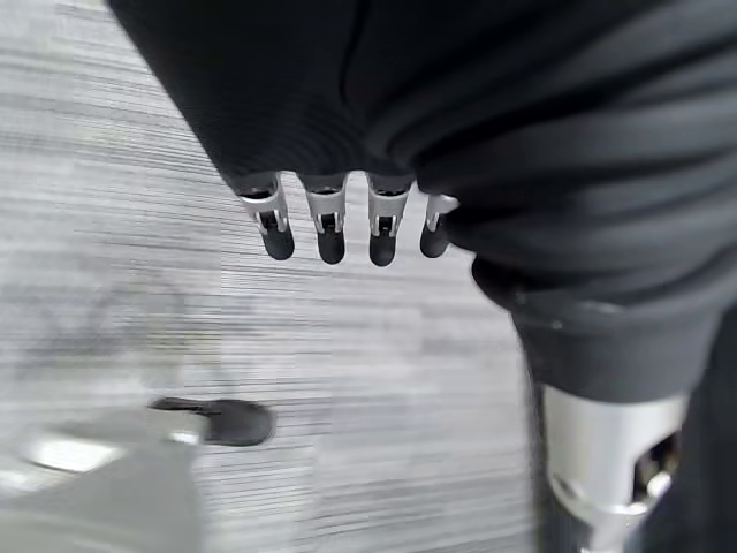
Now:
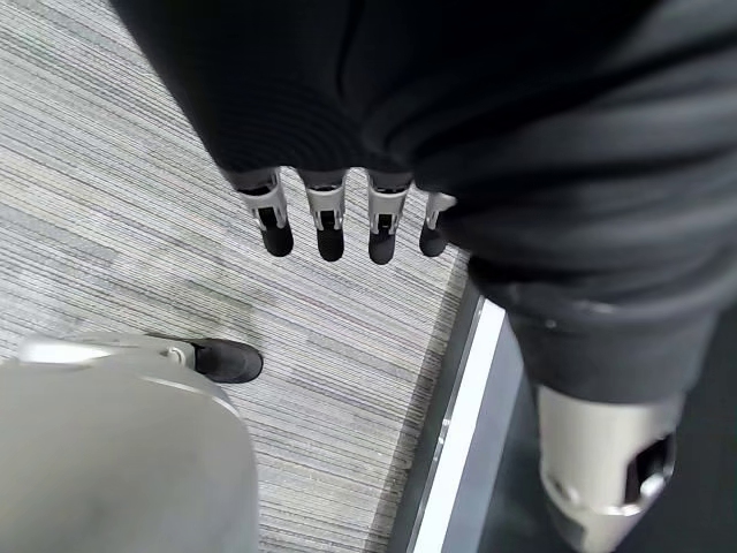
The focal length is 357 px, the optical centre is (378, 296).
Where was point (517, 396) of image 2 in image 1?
hidden
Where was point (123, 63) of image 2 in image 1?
hidden
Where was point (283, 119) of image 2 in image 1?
on the gripper
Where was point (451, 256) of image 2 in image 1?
hidden
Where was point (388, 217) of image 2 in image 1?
on the gripper
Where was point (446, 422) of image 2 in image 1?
hidden
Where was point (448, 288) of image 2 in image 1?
hidden
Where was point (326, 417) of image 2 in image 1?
[450, 372]
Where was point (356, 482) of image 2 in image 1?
[488, 417]
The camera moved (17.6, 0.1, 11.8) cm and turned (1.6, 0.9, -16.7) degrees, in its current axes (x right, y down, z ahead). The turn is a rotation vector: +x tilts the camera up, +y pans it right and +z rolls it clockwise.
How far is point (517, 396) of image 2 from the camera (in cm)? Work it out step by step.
Match in image 1: hidden, so can't triangulate
Estimated depth ≈ 60.9 cm
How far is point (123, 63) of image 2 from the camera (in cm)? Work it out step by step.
Match in image 1: hidden, so can't triangulate
Estimated depth ≈ 55.1 cm
